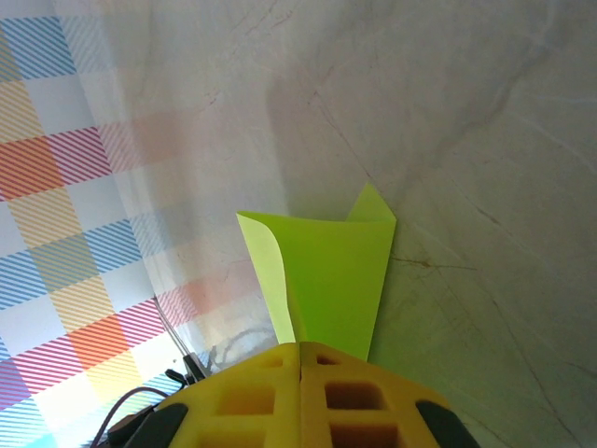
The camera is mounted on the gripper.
So how far away from us is the surface at x=421, y=272 in this picture? Give it in inches.
Answer: Its depth is about 3.9 inches.
Find the real distance, not the image one, between the surface at x=478, y=93 and the surface at x=499, y=387. Give it in inches.
Answer: 2.7 inches or so.
What distance is the sheet at pixel x=336, y=280 from the camera at? Give it in inches.
Answer: The sheet at pixel x=336, y=280 sits about 4.3 inches away.
